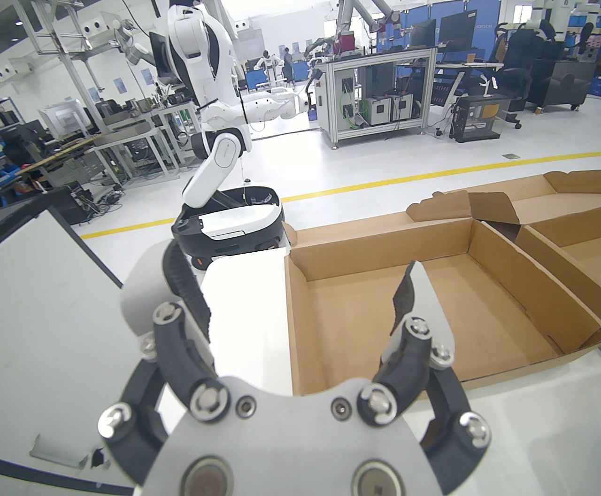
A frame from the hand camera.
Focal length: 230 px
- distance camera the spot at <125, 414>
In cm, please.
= 6.1
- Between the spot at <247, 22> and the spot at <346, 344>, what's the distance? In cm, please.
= 603.7
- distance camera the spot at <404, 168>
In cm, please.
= 219.1
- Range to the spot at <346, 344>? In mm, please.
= 299
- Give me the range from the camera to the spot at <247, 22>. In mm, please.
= 4097
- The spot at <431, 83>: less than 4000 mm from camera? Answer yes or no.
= yes
